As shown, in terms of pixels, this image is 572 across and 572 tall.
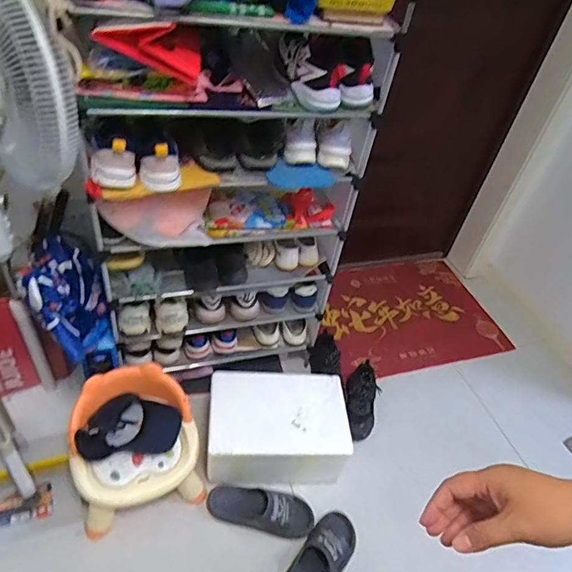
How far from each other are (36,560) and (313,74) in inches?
53.15

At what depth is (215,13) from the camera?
2.613ft

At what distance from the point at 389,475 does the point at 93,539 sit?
0.85m

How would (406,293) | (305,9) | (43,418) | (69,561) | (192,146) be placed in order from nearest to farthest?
(305,9) → (192,146) → (69,561) → (43,418) → (406,293)

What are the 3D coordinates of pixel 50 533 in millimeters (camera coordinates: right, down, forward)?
(-622, 655, 1209)

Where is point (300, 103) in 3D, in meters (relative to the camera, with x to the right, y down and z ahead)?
(0.031, -0.399, 1.006)

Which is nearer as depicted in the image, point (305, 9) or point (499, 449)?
point (305, 9)

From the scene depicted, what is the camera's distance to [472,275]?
2191 millimetres

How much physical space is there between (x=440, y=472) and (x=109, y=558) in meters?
0.97

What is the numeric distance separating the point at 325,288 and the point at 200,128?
2.128 feet

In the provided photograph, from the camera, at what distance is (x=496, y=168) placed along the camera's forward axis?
6.646ft

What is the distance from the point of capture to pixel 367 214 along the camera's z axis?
7.858 ft

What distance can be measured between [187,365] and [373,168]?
4.589 ft

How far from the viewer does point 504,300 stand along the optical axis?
2.14 metres

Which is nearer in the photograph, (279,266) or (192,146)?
(192,146)

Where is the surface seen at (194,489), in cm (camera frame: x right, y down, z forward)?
(-26.1, 58.1, 130.7)

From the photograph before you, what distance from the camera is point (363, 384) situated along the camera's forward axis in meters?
1.51

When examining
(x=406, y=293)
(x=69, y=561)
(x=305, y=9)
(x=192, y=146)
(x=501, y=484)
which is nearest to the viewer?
(x=501, y=484)

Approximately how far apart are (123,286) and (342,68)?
29.49 inches

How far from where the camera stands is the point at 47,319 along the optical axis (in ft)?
3.54

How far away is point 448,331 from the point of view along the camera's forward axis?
195.8cm

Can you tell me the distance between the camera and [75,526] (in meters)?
1.23
